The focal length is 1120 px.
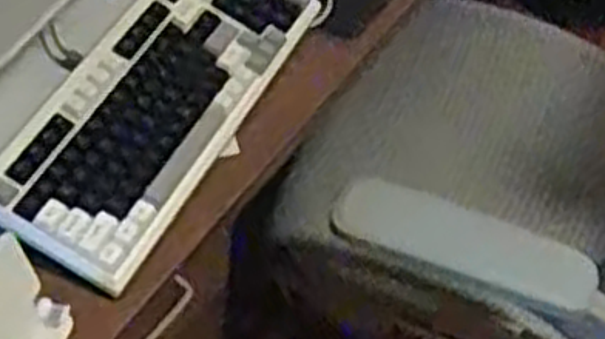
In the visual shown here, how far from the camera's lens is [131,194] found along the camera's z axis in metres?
0.91

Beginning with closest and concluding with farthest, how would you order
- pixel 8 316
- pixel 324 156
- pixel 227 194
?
1. pixel 8 316
2. pixel 227 194
3. pixel 324 156

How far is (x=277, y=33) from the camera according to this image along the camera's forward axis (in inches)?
40.77

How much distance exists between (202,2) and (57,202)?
255 millimetres

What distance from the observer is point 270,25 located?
1.03m

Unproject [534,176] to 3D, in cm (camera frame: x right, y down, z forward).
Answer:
(31.5, 0.9, 152.3)

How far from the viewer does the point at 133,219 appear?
0.89m

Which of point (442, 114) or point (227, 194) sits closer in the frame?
point (227, 194)

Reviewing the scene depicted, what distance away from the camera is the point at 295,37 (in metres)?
1.05

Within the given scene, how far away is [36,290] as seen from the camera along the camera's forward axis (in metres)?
0.84

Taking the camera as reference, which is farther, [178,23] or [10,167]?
[178,23]

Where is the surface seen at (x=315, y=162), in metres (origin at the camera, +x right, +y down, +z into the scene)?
(0.017, -0.009, 1.470)

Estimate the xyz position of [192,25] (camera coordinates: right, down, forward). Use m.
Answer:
(-0.101, -0.132, 1.021)

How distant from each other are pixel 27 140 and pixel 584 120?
0.85 meters

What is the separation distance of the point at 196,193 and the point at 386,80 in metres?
0.57

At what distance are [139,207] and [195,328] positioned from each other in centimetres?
27.4

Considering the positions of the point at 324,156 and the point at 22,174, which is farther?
the point at 324,156

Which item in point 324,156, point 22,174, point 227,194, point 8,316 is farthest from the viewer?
point 324,156

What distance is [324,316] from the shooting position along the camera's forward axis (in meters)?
1.49

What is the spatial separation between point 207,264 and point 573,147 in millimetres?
648

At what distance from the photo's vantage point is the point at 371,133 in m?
1.48

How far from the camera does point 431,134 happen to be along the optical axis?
150.3 cm

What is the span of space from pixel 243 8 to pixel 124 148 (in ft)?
0.65
